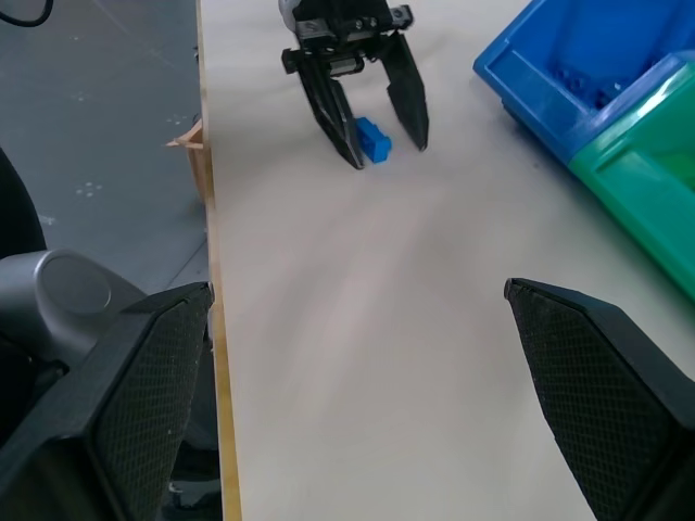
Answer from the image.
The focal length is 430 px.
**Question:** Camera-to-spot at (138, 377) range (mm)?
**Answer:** 64 mm.

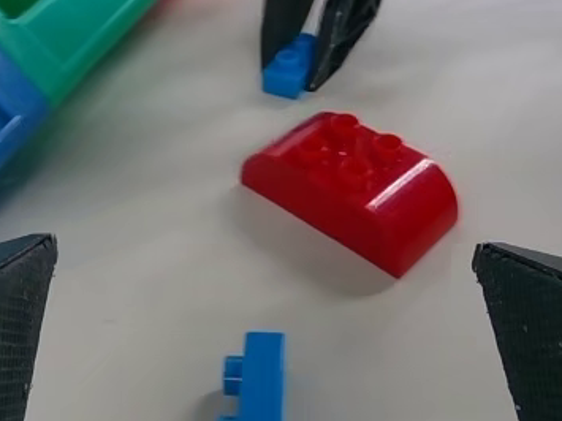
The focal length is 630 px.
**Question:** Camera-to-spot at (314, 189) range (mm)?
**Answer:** 192 mm.

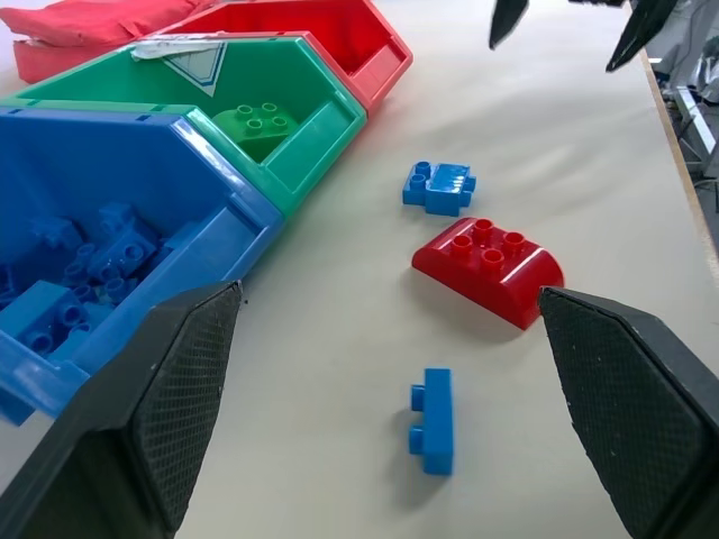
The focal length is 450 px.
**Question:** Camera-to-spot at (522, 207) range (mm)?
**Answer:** 254 mm.

